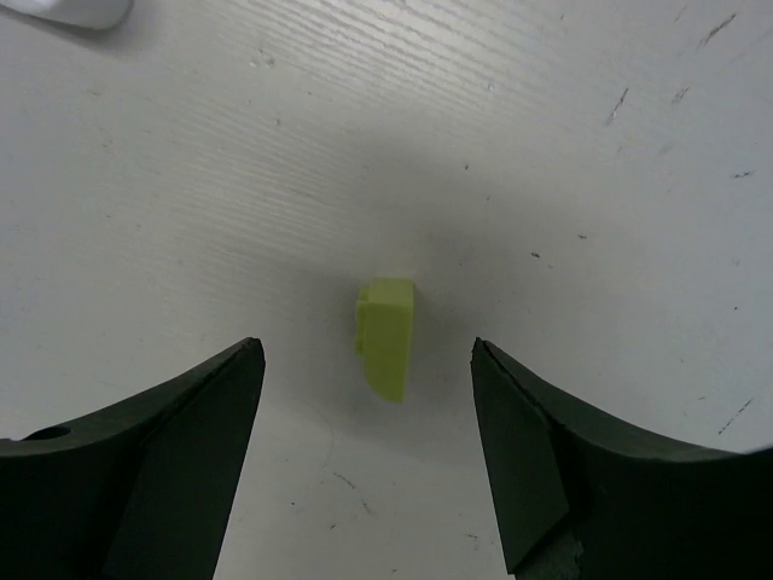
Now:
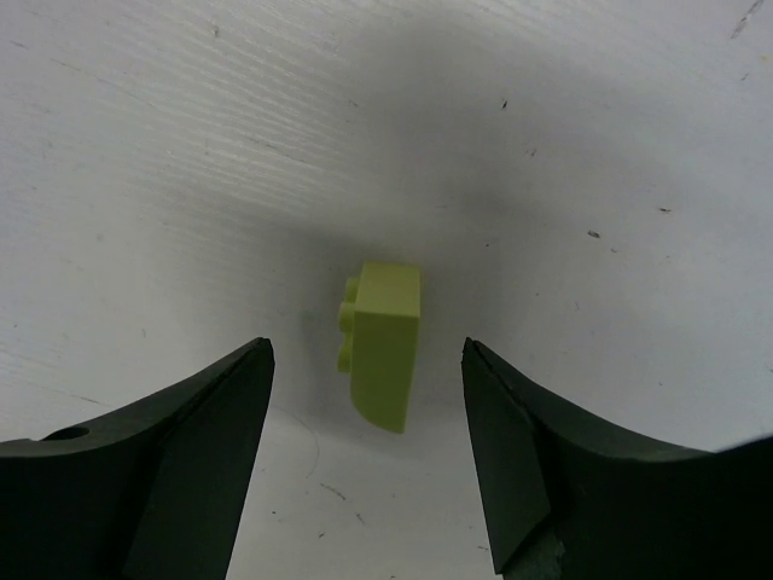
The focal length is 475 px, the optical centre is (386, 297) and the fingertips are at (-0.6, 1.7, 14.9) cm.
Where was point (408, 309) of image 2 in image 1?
[405, 302]
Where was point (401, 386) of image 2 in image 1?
[400, 362]
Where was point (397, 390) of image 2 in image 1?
[398, 366]
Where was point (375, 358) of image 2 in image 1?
[381, 339]
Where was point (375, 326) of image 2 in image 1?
[382, 315]
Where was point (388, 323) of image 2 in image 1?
[391, 312]
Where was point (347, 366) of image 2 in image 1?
[361, 350]
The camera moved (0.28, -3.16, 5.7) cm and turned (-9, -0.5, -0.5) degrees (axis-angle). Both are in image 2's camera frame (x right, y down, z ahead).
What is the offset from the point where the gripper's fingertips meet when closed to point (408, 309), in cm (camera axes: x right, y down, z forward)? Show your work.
In image 1: (405, 302)
Lens distortion: small
Without the rotation = (405, 302) rotated by (9, 0.5, 0.5) degrees = (410, 227)
Shift in y = 227 − 309 = -82 px
Pixels from centre = 227 − 297 = -70 px
Depth = (focal length × move down − pixels from centre × move ahead) / shift = (475 × (-3.16) − (-70) × 5.7) / (-82) = (-1501 − (-399)) / (-82) = -1102 / (-82) = 13.4 cm
Right of the camera = (x − centre x) × depth / focal length = (408 − 386) × 13.4 / 475 = 0.6 cm
Down from the camera = (y − centre y) × depth / focal length = (309 − 297) × 13.4 / 475 = 0.3 cm
From the fingertips = (right, down, depth) − fingertips = (0.6, 0.3, 13.4) − (-0.6, 1.7, 14.9) = (1.2, -1.4, -1.5) cm
Between the fingers? no
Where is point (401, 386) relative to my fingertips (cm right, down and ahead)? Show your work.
In image 1: (400, 362)
Lens distortion: small
Without the rotation = (400, 362) rotated by (9, 0.5, 0.5) degrees = (404, 287)
Shift in y = 287 − 386 = -99 px
Pixels from centre = 287 − 297 = -10 px
Depth = (focal length × move down − pixels from centre × move ahead) / shift = (475 × (-3.16) − (-10) × 5.7) / (-99) = (-1501 − (-57)) / (-99) = -1444 / (-99) = 14.6 cm
Right of the camera = (x − centre x) × depth / focal length = (401 − 386) × 14.6 / 475 = 0.5 cm
Down from the camera = (y − centre y) × depth / focal length = (386 − 297) × 14.6 / 475 = 2.7 cm
From the fingertips = (right, down, depth) − fingertips = (0.5, 2.7, 14.6) − (-0.6, 1.7, 14.9) = (1.1, 1.0, -0.3) cm
Between the fingers? yes
